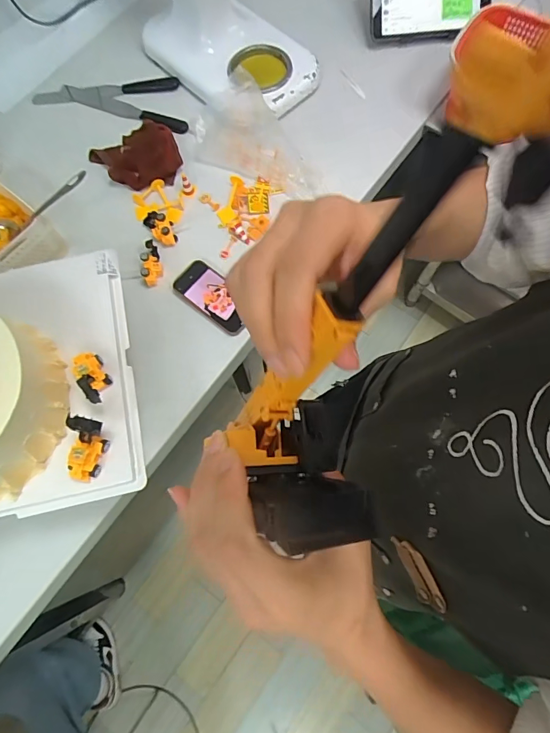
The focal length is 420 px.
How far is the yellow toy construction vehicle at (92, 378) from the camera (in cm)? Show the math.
Edge pixels: (76, 355), (101, 402)
True size ≈ 6.7 cm
Size in the image = √((101 − 76)² + (402 − 355)²) = 53 px
Depth = focal length × true size / size in the image = 420 × 6.7 / 53 = 53.1 cm
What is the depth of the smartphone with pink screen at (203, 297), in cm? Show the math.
Edge pixels: (177, 277), (242, 328)
True size ≈ 14.5 cm
Size in the image = √((242 − 177)² + (328 − 277)²) = 83 px
Depth = focal length × true size / size in the image = 420 × 14.5 / 83 = 73.4 cm
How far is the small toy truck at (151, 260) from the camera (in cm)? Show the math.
Edge pixels: (145, 241), (156, 285)
True size ≈ 8.0 cm
Size in the image = √((156 − 145)² + (285 − 241)²) = 45 px
Depth = focal length × true size / size in the image = 420 × 8.0 / 45 = 74.7 cm
